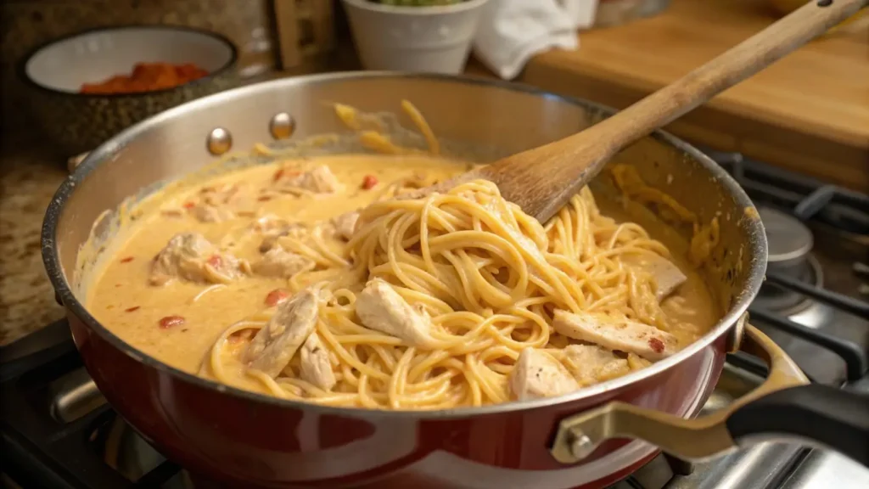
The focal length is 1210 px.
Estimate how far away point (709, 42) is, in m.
0.807
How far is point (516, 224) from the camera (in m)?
0.562
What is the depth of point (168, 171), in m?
0.640
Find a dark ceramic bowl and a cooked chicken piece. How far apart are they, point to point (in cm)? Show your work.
Dark ceramic bowl: pixel (108, 62), depth ~ 71.6 cm
Cooked chicken piece: pixel (616, 334), depth ~ 51.8 cm
Difference in the image plane ~ 30.9 cm
Depth difference = 71.6 - 51.8 = 19.8 cm
Total distance = sqrt(difference in the image plane**2 + depth difference**2) = sqrt(30.9**2 + 19.8**2) = 36.7 cm
